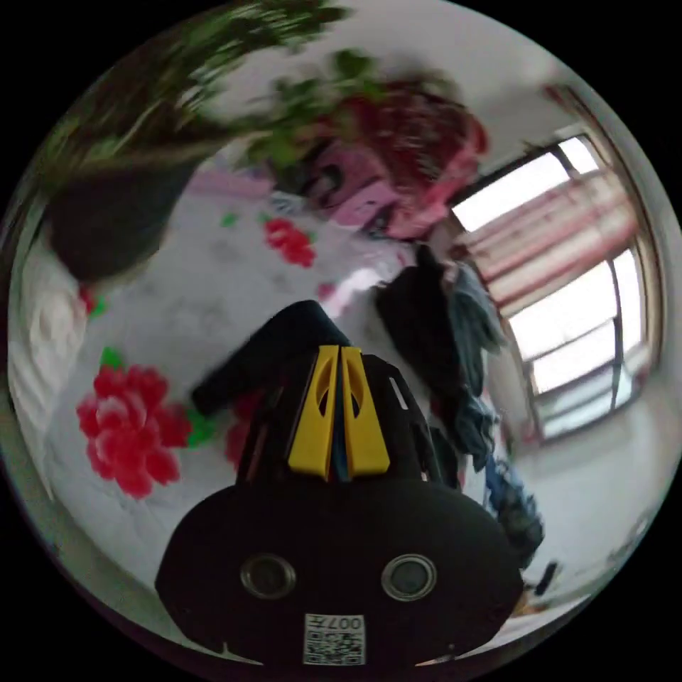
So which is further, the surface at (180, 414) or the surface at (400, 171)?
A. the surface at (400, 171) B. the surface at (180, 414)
A. the surface at (400, 171)
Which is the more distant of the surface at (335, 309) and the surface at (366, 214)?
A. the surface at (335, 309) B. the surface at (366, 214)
B. the surface at (366, 214)
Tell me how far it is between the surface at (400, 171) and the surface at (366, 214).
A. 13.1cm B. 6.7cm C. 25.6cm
C. 25.6cm
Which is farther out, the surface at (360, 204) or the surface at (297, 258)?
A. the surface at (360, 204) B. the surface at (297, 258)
A. the surface at (360, 204)
